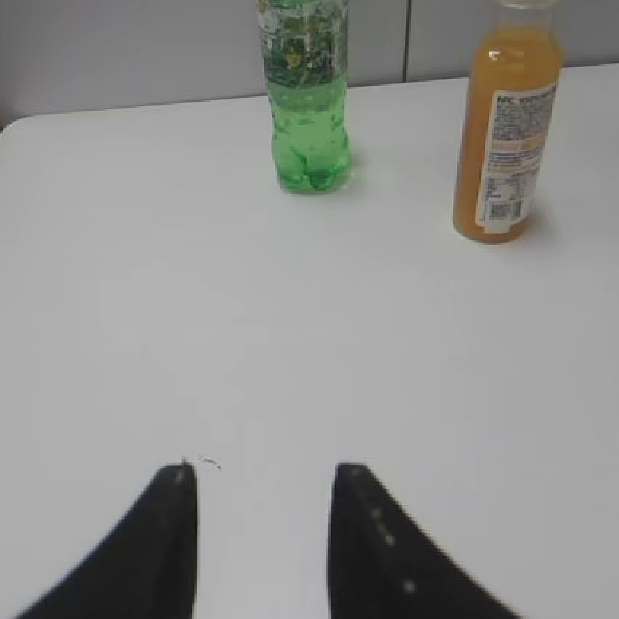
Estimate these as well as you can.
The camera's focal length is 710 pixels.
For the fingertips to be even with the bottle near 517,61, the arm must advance 13.2 in.
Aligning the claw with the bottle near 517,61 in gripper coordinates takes 5.8 in right and 2.8 in up.
